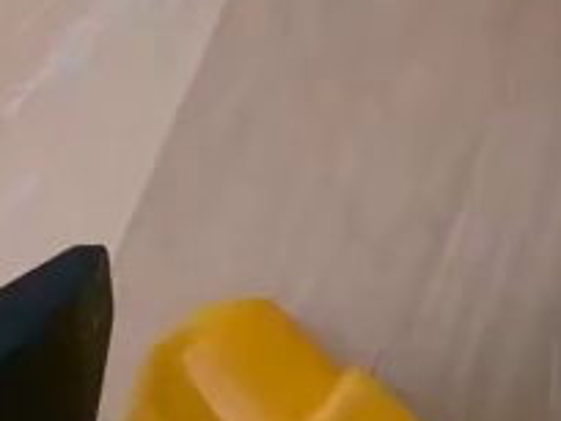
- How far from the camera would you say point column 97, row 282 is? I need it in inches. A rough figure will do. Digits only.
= 4
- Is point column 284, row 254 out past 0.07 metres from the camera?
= Yes.
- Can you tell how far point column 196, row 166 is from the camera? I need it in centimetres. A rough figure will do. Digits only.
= 14
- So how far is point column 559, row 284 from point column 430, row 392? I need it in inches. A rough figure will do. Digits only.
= 1
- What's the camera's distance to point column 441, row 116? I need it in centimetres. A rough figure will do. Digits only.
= 14
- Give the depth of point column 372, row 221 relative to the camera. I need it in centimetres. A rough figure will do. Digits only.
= 14
